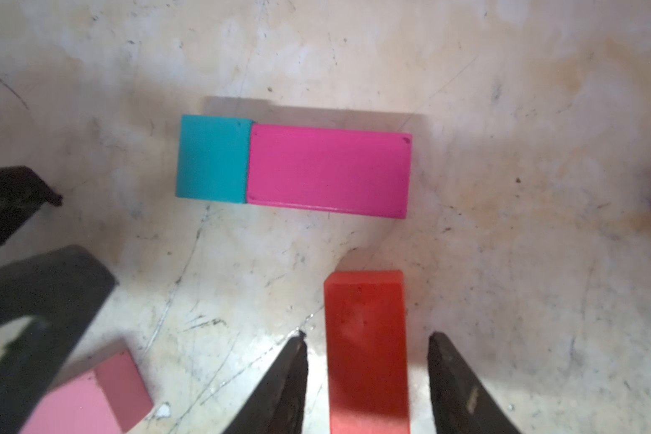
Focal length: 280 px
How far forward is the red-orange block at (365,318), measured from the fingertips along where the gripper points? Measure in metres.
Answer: 0.011 metres
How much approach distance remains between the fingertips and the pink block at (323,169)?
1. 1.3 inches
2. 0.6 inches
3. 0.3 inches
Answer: 1. 1.3 inches
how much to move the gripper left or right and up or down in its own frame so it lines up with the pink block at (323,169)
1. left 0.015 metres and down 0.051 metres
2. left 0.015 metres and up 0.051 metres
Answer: 2. left 0.015 metres and up 0.051 metres
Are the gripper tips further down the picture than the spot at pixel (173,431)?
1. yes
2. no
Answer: 2. no
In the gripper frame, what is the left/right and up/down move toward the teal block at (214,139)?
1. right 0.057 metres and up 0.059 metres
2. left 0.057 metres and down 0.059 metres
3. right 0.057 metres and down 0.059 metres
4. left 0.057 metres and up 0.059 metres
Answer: 4. left 0.057 metres and up 0.059 metres
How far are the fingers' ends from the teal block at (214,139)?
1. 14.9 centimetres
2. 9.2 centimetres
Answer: 2. 9.2 centimetres
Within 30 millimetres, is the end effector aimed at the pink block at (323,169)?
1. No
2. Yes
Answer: 1. No
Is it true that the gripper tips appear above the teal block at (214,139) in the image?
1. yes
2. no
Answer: 2. no
